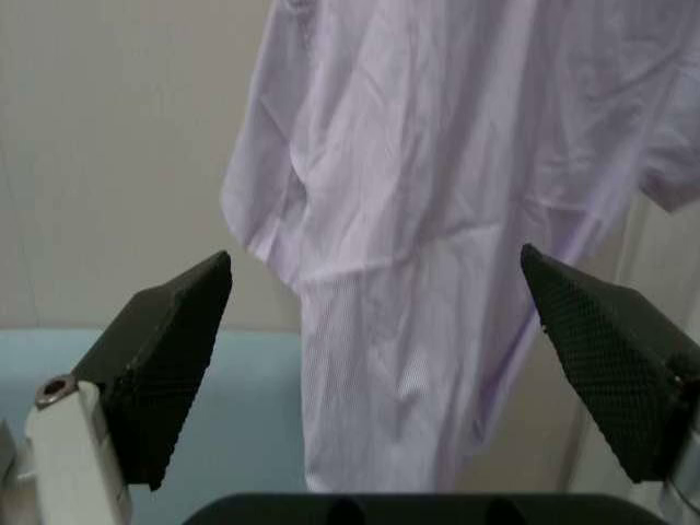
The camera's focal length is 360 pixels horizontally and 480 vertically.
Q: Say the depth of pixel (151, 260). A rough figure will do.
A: 59 centimetres
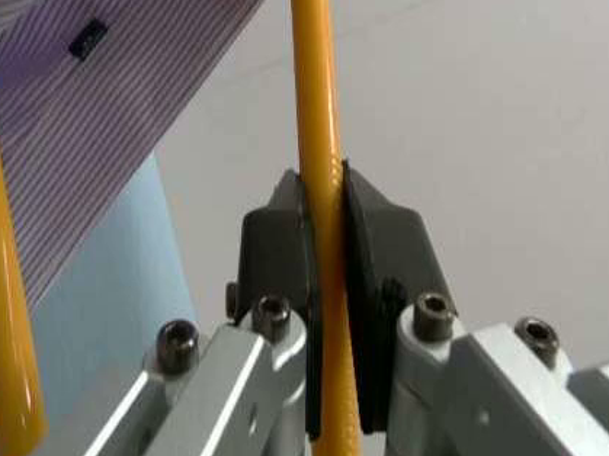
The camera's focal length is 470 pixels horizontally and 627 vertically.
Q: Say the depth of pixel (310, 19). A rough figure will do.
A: 14 centimetres
